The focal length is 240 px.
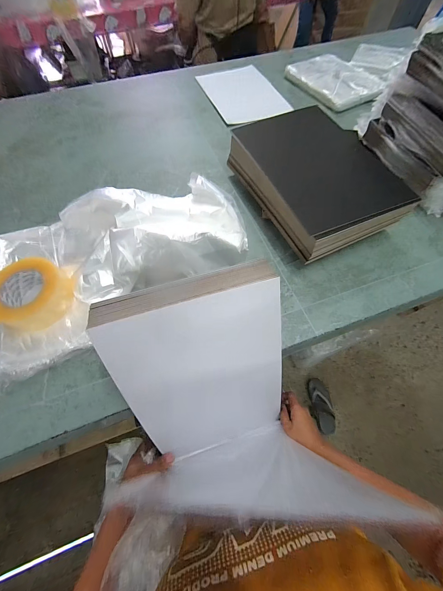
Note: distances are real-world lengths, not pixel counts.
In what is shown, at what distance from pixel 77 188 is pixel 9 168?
0.235 metres

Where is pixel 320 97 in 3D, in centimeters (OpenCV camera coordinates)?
(35.1, -69.9, 83.7)

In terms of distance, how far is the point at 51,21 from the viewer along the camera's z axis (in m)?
1.353

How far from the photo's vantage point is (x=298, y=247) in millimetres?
509

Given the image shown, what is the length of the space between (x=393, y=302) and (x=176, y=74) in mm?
1246

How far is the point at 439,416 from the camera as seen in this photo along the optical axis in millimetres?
1195

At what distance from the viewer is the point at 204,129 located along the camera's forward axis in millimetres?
798

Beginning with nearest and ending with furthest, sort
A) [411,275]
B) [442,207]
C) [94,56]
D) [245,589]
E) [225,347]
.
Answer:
[245,589], [225,347], [411,275], [442,207], [94,56]

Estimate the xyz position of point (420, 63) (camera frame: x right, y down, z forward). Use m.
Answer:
(0.413, -0.480, 0.490)

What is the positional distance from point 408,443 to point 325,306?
1.191 m

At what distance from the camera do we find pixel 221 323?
13.85 inches

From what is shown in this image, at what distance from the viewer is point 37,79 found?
1593 millimetres

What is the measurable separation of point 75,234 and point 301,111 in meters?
0.700

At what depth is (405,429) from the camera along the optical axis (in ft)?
3.845

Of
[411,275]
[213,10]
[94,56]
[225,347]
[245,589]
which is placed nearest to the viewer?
[245,589]

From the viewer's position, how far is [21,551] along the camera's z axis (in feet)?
3.749

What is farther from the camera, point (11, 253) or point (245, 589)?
point (11, 253)

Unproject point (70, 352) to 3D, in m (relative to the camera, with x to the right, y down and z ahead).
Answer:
(-0.284, 0.107, 0.447)

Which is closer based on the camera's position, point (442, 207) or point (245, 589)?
point (245, 589)

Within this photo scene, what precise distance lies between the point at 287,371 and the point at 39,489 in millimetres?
1385

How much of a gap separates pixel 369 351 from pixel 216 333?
127.3cm

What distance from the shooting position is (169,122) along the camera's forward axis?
821mm

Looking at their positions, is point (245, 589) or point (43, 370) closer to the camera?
point (245, 589)
